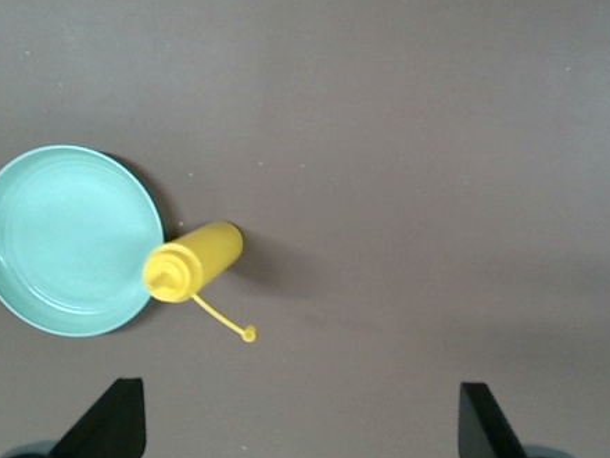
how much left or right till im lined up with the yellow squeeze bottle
Left by 11.1 centimetres
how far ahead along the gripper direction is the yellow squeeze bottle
Approx. 24.7 centimetres
